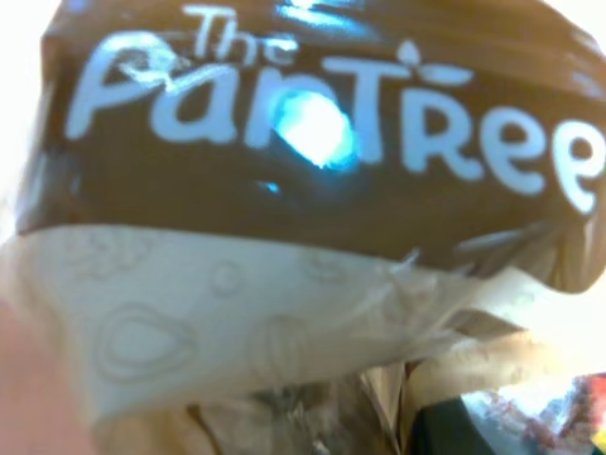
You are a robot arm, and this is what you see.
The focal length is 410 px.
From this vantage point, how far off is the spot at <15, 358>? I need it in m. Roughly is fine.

0.54 m

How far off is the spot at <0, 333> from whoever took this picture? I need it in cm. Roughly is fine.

56 cm

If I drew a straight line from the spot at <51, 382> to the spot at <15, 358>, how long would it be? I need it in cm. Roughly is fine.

7 cm

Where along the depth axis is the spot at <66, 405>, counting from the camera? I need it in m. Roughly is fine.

0.50 m

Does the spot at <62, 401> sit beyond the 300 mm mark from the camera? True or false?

True

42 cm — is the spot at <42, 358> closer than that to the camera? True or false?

False

